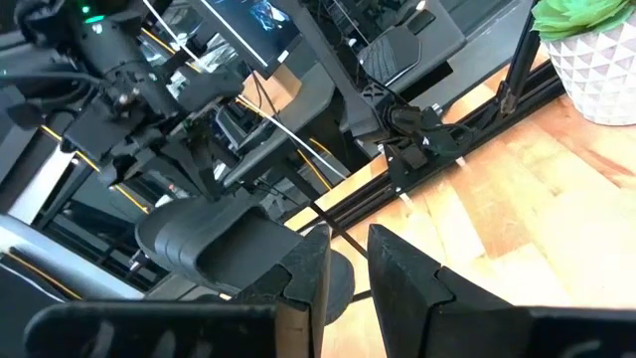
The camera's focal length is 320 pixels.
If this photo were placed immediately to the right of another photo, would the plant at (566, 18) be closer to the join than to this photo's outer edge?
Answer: No.
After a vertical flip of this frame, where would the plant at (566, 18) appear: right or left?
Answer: Right.
